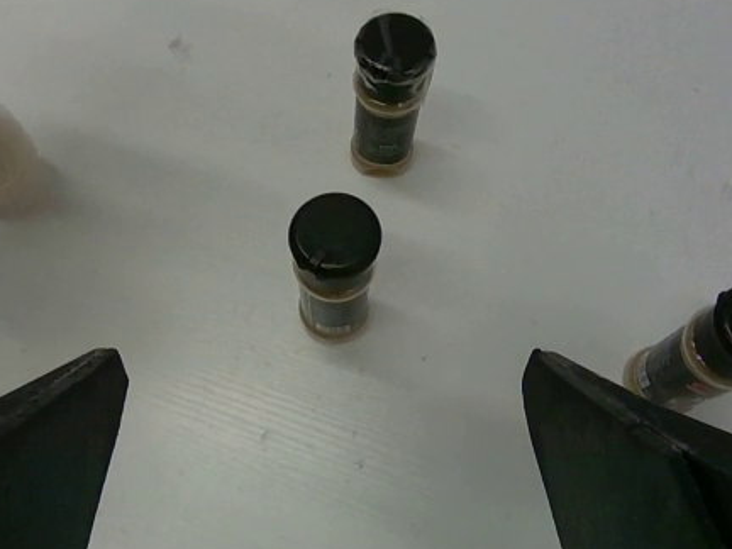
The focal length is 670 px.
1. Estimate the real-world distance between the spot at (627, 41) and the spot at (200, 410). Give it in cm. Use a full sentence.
distance from the spot at (627, 41) to the spot at (200, 410) is roughly 37 centimeters
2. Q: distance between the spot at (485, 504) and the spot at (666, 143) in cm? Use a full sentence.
The spot at (666, 143) lies at a distance from the spot at (485, 504) of about 26 centimeters.
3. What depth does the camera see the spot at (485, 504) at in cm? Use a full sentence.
Along the camera's viewing axis, the spot at (485, 504) is 35 centimeters out.
